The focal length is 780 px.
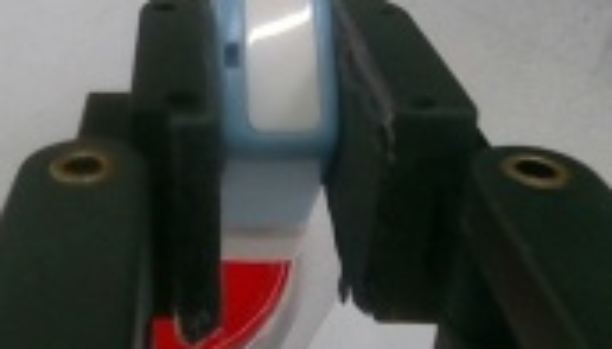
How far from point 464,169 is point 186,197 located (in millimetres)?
31

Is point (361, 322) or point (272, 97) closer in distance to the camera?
point (272, 97)

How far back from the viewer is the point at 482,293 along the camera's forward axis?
0.08m

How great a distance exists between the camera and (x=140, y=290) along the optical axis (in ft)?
0.21

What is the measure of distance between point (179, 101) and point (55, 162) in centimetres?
1.7

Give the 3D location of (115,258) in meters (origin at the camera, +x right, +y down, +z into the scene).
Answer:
(-0.017, 0.007, 0.066)

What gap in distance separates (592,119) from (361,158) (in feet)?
0.67

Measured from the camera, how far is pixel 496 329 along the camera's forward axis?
8.2 centimetres

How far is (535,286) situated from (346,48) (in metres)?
0.04

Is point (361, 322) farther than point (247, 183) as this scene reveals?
Yes

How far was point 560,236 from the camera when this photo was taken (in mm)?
73

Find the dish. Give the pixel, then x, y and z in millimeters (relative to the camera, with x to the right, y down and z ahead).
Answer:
(243, 304), at (-17, 34, 204)

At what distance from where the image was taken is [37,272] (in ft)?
0.21

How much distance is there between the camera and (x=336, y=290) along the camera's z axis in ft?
0.73

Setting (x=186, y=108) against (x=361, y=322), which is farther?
(x=361, y=322)

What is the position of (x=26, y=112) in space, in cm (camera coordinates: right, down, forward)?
(-8.9, -2.0, 23.7)

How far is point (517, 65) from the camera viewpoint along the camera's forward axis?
0.28m

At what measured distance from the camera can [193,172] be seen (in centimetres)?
8.5
